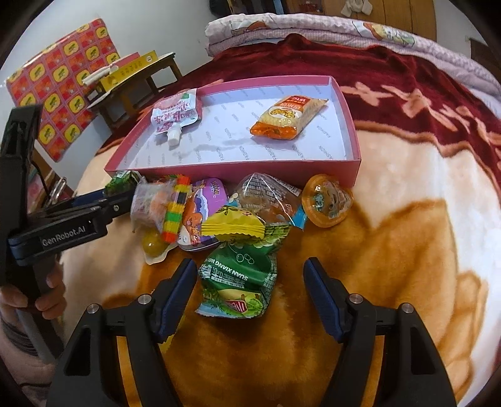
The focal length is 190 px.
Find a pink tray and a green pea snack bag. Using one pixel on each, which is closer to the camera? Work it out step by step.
Pink tray: pixel (218, 146), depth ≈ 20.1 cm
Green pea snack bag: pixel (239, 273), depth ≈ 9.7 cm
Compare the depths: 9.7 < 20.1
Closer to the camera: green pea snack bag
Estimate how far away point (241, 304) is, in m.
0.085
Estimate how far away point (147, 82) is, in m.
1.195
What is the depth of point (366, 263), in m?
0.109
